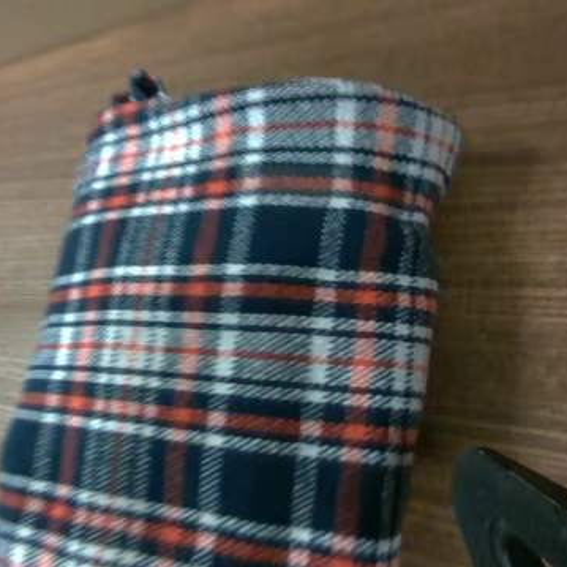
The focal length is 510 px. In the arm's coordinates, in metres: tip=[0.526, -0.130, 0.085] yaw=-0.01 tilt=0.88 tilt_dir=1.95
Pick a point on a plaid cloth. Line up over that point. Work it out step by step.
Plaid cloth: at (212, 439)
Where the gripper would land: (301, 474)
Gap right in the picture ≈ -0.024 m
Gap up in the picture ≈ 0.009 m
Picture right, in the arm's axes = (cos(yaw), sin(yaw)) = (cos(-0.01), sin(-0.01)) = (1.000, -0.010)
Picture up, in the arm's axes = (-sin(yaw), cos(yaw)) = (0.010, 1.000)
Move = gap right × picture right + gap up × picture up = -0.024 × (1.000, -0.010) + 0.009 × (0.010, 1.000) = (-0.024, 0.009) m
New position = tip + move = (0.526, -0.130) + (-0.024, 0.009) = (0.502, -0.121) m
Distance to move = √((-0.024)² + 0.009²) = 0.026 m
Already lined up (within 0.02 m)? 0.026 ≥ 0.02, so no
